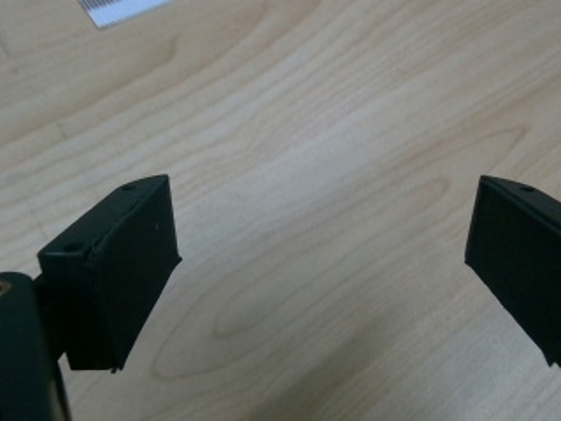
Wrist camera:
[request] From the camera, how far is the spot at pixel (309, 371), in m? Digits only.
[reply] 0.119
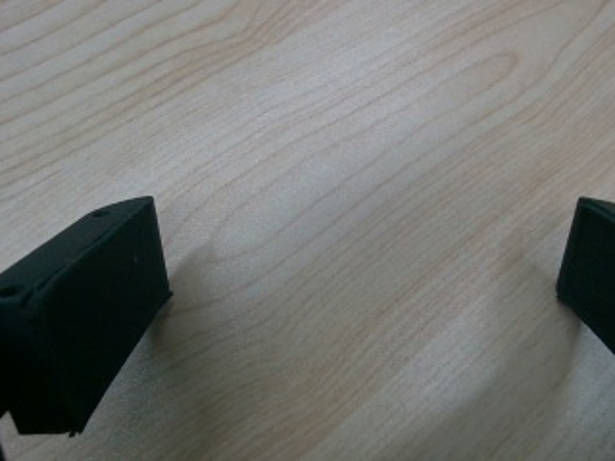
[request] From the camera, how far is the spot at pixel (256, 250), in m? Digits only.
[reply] 0.101
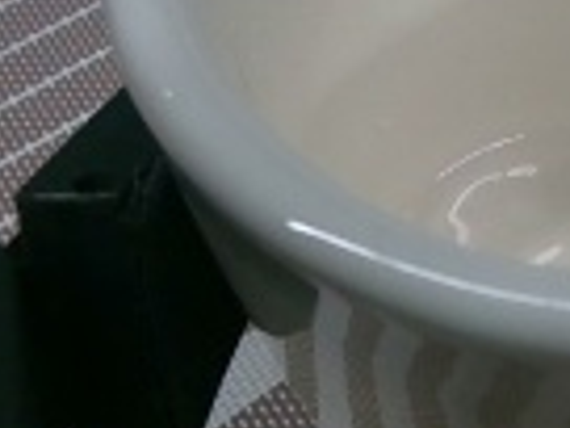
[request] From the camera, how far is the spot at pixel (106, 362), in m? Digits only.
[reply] 0.085
